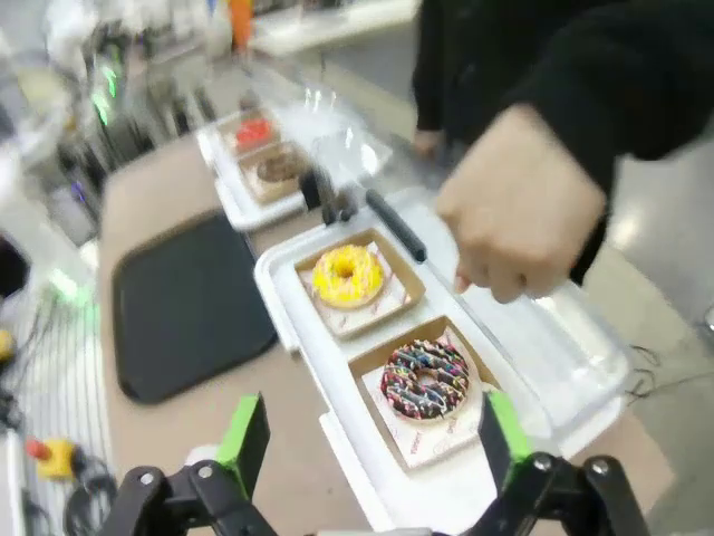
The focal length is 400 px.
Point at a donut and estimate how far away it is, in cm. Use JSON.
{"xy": [417, 401], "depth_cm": 38.8}
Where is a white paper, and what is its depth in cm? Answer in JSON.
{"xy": [343, 321], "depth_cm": 50.7}
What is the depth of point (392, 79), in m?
2.808
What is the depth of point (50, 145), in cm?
162.5
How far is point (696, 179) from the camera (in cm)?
164.2
